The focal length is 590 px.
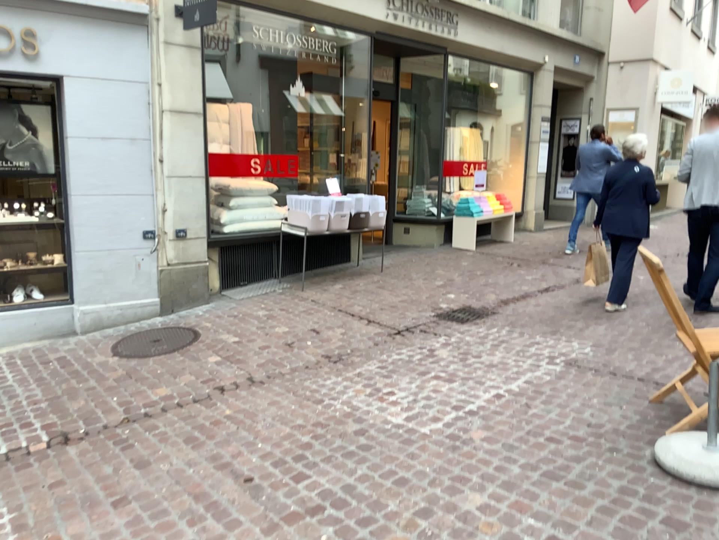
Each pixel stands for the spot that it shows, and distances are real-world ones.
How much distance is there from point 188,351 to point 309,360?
1.09 metres

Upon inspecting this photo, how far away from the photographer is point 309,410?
3.54m

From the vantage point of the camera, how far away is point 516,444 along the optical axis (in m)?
2.92

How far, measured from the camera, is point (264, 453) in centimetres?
305

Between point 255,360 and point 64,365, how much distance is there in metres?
1.54

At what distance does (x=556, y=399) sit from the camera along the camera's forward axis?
342cm

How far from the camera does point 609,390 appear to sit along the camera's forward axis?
11.4 feet

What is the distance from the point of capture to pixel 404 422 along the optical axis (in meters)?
3.29

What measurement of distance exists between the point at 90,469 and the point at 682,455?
111 inches

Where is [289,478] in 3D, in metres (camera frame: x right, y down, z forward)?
(-0.30, 0.97, 2.77)

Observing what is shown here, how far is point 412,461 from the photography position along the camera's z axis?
9.32 feet

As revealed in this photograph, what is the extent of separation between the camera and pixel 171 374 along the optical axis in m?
4.34

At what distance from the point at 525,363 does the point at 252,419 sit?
74.4 inches

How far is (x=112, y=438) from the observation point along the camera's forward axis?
11.0 ft

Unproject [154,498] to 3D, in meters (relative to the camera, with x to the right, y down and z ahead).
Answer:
(-0.91, 1.04, 2.69)

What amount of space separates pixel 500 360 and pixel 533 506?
6.02 feet

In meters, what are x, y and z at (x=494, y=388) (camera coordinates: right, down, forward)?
(0.87, 0.73, 3.66)
